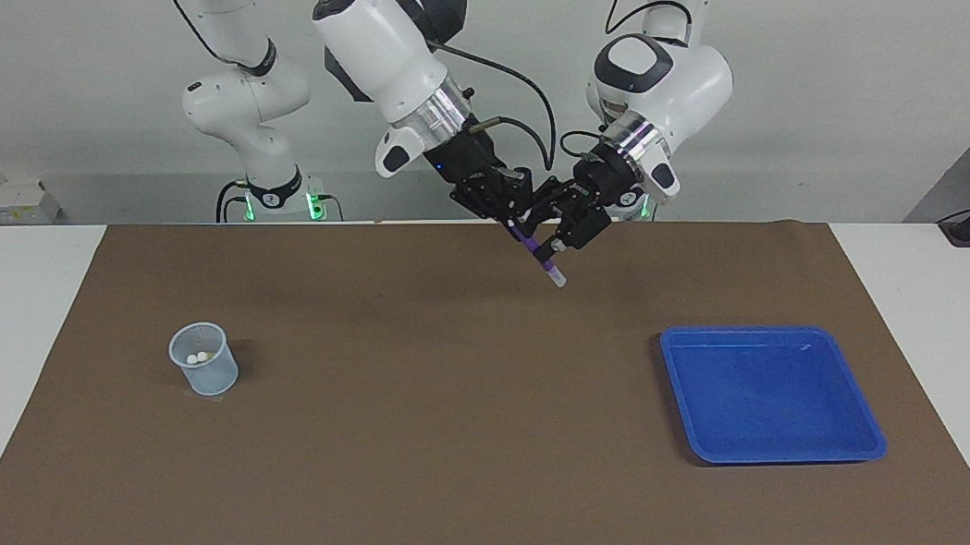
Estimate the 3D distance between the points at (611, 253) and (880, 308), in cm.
53.4
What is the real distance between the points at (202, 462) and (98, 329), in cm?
36.4
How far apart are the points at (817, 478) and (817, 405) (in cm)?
14.2
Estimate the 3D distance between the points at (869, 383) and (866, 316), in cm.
16.8
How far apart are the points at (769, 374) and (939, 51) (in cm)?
136.5
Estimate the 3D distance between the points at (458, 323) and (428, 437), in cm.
24.1
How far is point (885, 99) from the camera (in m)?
1.77
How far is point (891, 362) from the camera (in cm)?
105.5
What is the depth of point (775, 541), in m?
0.86
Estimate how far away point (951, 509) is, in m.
0.90
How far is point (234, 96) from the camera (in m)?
1.08
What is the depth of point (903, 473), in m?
0.93
